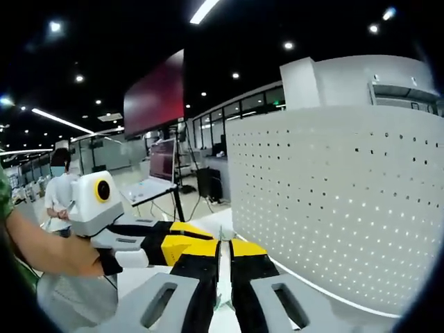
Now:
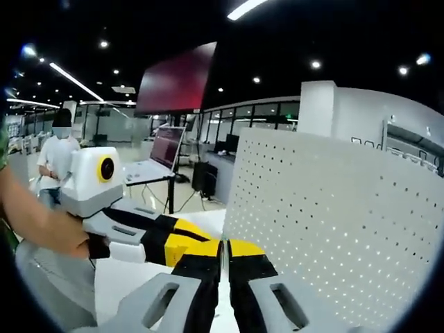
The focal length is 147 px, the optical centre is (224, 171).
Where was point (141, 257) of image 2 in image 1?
[144, 261]
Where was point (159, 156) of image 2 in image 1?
[158, 171]
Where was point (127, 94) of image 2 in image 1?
[114, 121]
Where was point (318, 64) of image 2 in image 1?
[290, 45]
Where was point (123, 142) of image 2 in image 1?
[123, 168]
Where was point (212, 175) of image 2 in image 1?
[216, 179]
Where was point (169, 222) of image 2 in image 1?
[165, 225]
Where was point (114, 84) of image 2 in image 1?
[100, 114]
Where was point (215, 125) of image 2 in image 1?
[207, 130]
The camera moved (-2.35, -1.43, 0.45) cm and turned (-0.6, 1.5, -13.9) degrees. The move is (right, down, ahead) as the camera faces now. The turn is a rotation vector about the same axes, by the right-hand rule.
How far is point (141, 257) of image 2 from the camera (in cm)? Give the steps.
Same point in image 1: (144, 261)
Lens distortion: too large to triangulate
Depth ~ 9.3 cm
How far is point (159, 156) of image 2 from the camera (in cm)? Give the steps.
Same point in image 1: (158, 171)
Lens distortion: too large to triangulate
Depth ~ 80.4 cm
